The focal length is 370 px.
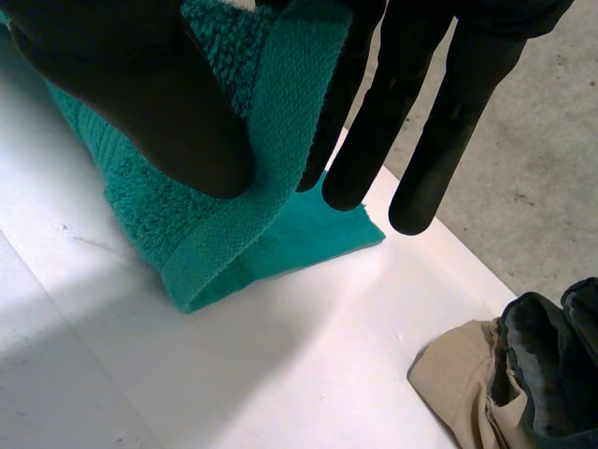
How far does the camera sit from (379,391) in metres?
0.216

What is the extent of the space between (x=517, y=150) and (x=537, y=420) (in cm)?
44.0

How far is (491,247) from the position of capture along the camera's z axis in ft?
1.882

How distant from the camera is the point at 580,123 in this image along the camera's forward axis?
0.487 meters

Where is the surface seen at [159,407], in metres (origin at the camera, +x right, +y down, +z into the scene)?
(-0.051, 0.069, 0.136)

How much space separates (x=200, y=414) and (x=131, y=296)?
0.191 ft

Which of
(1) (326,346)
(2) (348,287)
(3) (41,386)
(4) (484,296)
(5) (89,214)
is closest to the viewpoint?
(3) (41,386)

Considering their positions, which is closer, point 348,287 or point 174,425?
point 174,425

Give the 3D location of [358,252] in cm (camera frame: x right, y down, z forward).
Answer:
(5.6, 2.8, 33.2)

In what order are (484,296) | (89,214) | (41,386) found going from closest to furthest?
(41,386) < (89,214) < (484,296)

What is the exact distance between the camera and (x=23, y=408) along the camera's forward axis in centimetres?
11.4

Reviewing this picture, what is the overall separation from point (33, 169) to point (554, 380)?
1.056 ft

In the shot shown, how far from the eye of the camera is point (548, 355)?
25.6 centimetres

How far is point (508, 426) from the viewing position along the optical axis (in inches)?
7.90

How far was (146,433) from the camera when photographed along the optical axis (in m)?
0.128

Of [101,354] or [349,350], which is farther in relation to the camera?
[349,350]

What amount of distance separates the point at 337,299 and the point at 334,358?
5.2cm

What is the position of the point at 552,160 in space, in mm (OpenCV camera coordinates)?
(360, -85, 511)

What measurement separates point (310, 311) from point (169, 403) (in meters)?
0.108

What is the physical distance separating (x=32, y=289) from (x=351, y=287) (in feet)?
0.664

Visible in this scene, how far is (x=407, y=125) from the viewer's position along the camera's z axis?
23.20 inches

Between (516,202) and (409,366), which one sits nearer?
(409,366)

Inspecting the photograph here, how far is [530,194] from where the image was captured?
533 millimetres
